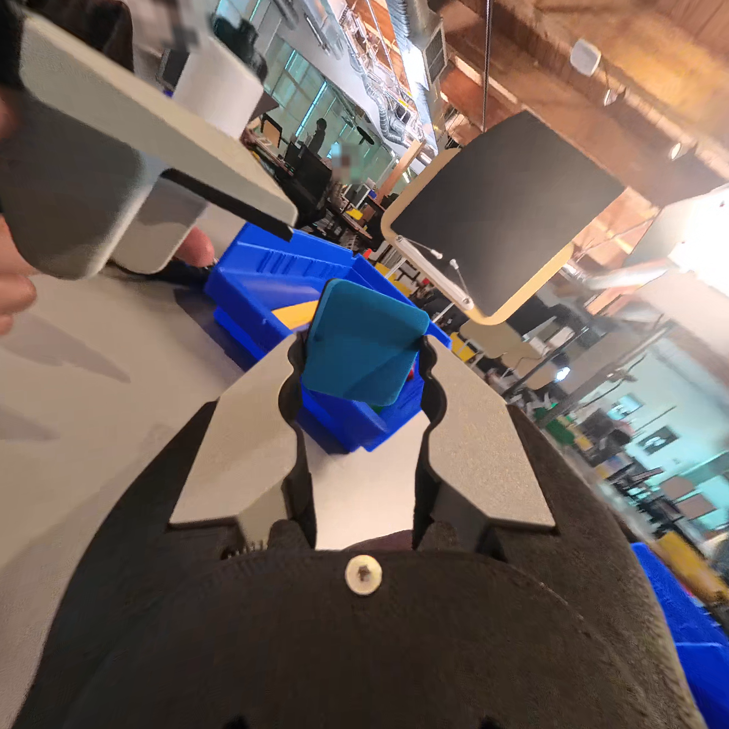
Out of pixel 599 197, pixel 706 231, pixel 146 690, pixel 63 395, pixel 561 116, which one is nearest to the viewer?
pixel 146 690

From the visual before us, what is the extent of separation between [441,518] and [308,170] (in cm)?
439.0

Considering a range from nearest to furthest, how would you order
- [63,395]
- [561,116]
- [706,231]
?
[63,395] < [706,231] < [561,116]

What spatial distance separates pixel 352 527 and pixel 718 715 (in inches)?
20.94

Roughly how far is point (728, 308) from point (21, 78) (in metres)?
0.860

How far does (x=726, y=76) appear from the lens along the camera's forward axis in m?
2.277

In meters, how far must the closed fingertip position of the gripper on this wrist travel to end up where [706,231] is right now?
0.645

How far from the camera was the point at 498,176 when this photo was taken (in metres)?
0.623

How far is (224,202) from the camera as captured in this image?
135mm

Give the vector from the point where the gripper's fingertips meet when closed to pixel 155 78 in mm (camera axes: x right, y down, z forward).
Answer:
(-1135, -1539, 1509)

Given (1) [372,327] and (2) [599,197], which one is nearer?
(1) [372,327]

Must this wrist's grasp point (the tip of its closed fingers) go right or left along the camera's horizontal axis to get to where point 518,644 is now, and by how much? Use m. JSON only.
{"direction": "right", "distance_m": 0.023}

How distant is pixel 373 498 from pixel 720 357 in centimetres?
687.8

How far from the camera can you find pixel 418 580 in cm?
5.0

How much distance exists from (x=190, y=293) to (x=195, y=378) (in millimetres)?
116

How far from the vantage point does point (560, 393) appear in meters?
3.763

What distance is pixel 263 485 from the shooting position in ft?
0.224

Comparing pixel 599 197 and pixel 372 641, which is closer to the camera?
pixel 372 641

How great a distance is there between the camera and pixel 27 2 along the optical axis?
1.444 meters

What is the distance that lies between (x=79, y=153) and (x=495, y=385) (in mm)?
2219

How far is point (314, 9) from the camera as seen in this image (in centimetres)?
498.7

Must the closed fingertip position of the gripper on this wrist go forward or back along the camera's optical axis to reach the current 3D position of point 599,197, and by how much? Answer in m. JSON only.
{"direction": "forward", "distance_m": 0.454}

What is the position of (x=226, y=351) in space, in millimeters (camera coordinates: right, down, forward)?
(-122, -11, 269)

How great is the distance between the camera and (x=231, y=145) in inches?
3.55

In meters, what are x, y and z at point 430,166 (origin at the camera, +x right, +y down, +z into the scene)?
(0.138, -0.415, 0.640)

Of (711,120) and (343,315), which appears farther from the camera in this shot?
(711,120)

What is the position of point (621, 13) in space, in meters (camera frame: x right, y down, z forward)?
(2.024, -2.769, 2.410)
